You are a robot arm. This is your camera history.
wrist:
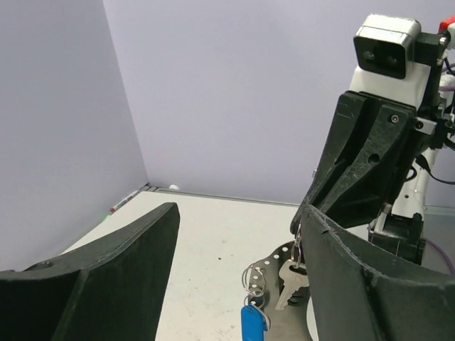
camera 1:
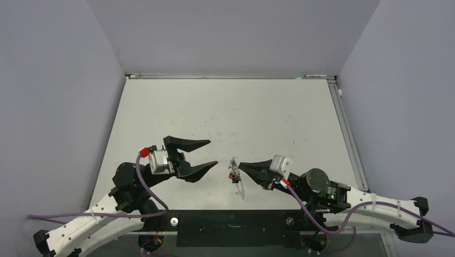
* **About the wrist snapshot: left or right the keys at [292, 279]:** right
